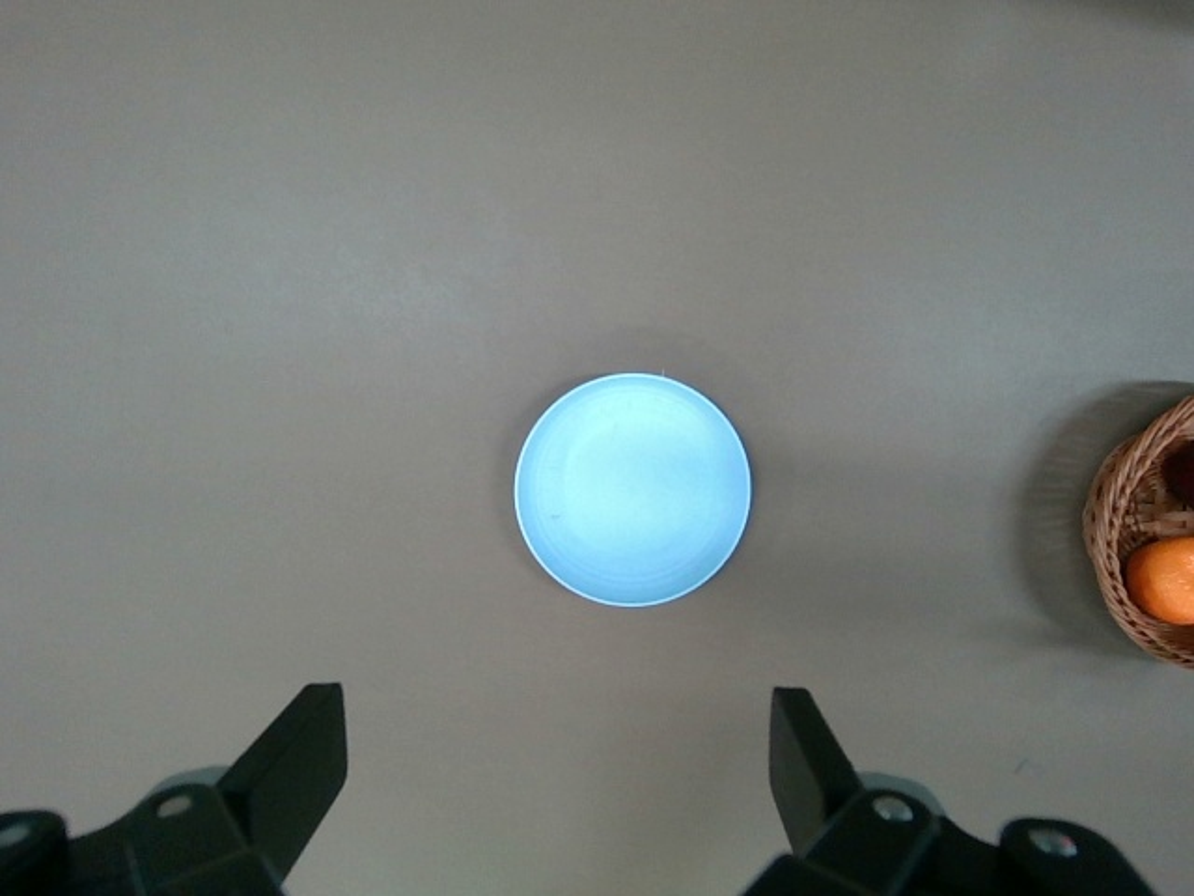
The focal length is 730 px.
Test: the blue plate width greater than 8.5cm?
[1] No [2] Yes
[2]
